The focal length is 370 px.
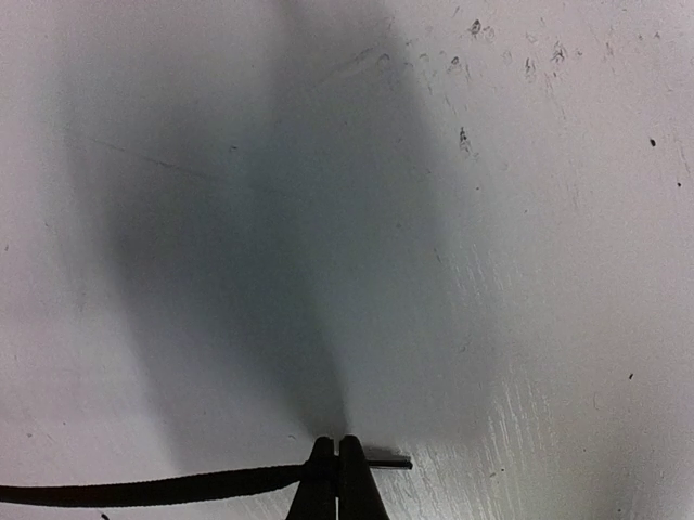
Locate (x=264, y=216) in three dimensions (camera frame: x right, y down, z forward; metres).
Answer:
(-0.019, -0.011, 0.092)

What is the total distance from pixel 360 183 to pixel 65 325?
104 mm

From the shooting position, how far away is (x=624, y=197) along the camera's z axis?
8.6 cm

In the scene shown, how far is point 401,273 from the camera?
92mm

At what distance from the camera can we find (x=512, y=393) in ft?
0.309

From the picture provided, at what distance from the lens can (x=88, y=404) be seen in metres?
0.102

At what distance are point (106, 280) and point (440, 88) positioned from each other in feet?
0.354

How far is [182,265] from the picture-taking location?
0.095 metres

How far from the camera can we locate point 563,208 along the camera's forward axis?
88mm

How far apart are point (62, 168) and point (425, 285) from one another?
11.5cm

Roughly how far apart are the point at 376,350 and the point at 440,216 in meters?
0.038

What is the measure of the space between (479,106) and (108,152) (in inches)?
4.11

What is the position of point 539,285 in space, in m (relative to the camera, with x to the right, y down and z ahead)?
(0.054, 0.007, 0.091)

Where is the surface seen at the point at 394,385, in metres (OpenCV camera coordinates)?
(0.015, 0.033, 0.095)

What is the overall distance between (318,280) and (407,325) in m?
0.025

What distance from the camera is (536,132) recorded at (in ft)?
0.283

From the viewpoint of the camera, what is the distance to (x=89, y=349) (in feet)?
0.326

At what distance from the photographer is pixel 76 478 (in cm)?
10.7
